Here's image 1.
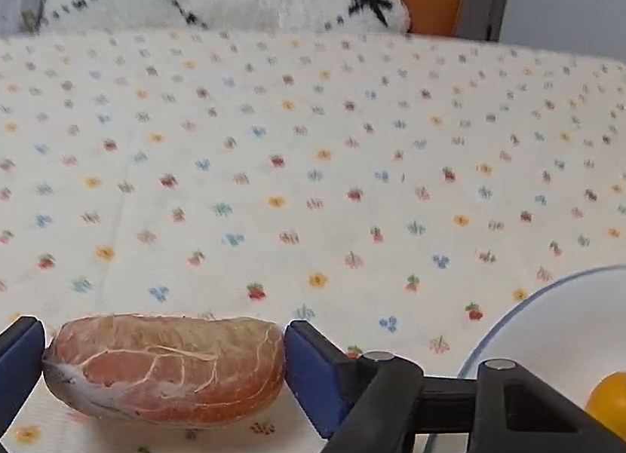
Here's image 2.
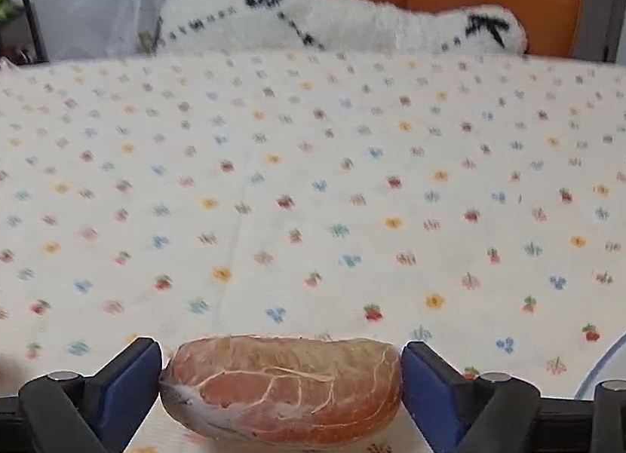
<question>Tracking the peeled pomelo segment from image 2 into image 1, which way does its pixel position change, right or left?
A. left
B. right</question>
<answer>A</answer>
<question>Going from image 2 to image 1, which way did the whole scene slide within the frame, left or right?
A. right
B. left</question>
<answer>B</answer>
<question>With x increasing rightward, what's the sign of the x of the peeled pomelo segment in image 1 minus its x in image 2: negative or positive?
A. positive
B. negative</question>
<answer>B</answer>
